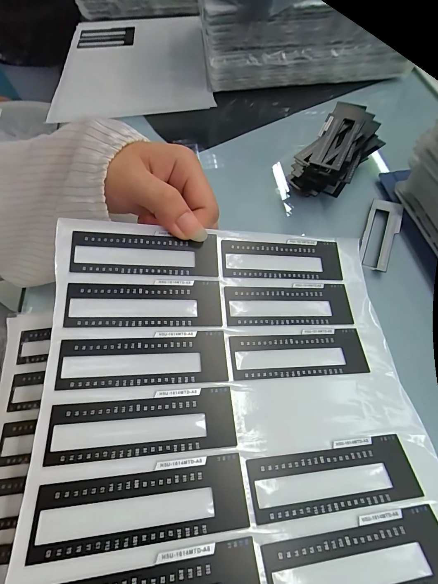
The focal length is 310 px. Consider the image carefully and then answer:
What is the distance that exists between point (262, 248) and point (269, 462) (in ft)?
0.42

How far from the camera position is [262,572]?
0.12m

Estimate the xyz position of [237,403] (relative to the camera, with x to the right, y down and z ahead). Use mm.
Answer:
(10, 60, 164)

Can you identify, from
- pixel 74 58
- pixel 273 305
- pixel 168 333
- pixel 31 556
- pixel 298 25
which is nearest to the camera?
pixel 31 556

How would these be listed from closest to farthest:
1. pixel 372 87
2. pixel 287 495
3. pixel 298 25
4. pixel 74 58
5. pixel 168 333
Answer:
pixel 287 495 < pixel 168 333 < pixel 298 25 < pixel 372 87 < pixel 74 58

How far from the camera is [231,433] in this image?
0.512 ft

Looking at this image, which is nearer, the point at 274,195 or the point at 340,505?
the point at 340,505

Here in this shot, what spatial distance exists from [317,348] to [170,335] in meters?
0.09

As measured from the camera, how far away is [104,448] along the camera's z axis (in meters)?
0.14

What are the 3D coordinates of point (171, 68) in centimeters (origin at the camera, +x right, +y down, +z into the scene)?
(-7.1, -33.0, 45.6)

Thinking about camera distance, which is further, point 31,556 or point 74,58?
point 74,58

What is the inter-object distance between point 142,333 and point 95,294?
0.114 ft

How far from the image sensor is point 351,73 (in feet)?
1.30

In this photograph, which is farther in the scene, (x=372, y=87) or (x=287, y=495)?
(x=372, y=87)

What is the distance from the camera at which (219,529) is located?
0.13 m

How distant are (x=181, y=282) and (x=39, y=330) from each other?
12.6cm

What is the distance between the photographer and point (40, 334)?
232 mm

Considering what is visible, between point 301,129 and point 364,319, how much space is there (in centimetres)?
33.5

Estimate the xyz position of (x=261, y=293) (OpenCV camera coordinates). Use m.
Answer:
(0.028, 0.001, 0.199)

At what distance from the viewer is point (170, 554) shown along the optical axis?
0.405 ft

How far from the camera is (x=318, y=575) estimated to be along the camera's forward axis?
126 millimetres

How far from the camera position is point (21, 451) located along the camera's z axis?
0.641 ft

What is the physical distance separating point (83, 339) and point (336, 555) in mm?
153
